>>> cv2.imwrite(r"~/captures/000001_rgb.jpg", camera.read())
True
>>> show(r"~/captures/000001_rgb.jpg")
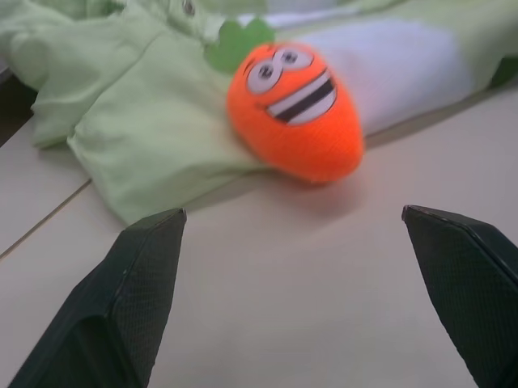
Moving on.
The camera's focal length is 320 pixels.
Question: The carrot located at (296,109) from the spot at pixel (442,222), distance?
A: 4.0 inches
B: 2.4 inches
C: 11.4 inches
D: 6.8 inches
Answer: A

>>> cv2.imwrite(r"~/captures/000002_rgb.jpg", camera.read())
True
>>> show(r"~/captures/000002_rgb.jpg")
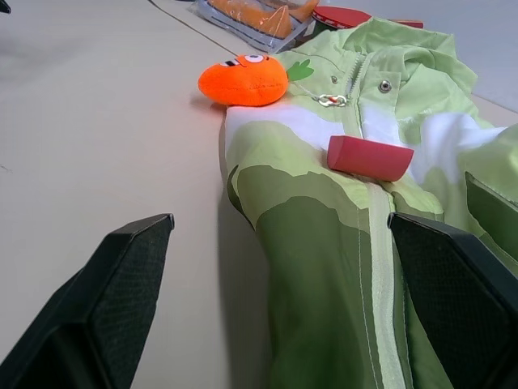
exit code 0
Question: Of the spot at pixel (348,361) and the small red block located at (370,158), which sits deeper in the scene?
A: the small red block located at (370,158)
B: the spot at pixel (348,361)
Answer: A

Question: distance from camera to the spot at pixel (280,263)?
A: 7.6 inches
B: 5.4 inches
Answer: B

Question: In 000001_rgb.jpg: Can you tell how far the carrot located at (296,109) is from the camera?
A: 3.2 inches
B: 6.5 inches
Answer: B

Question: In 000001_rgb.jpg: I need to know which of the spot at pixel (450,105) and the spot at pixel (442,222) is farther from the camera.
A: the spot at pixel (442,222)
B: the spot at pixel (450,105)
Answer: B

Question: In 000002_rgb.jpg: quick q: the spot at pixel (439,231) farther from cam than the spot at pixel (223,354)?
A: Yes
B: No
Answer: B

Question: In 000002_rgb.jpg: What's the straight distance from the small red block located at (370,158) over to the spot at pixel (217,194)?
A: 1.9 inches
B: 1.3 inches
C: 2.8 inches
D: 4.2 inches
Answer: D

